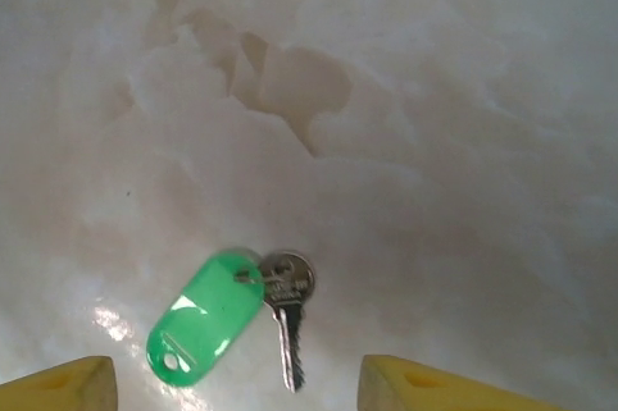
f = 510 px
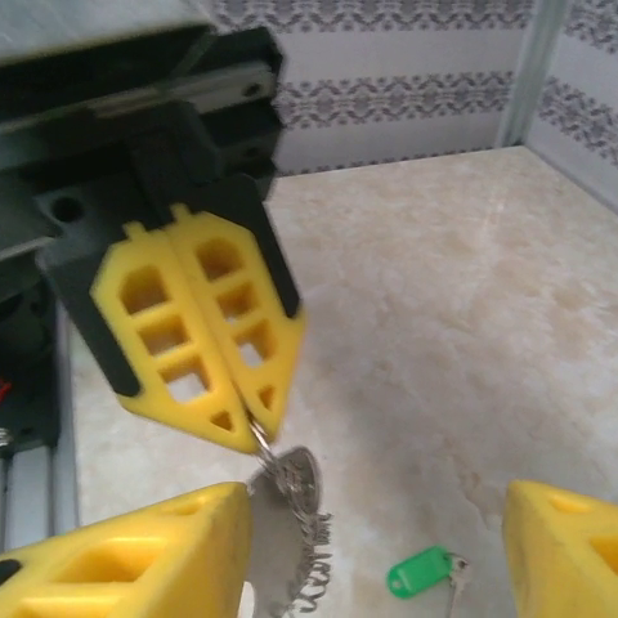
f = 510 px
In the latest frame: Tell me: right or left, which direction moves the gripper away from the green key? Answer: Left
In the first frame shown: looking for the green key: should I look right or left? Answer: Left
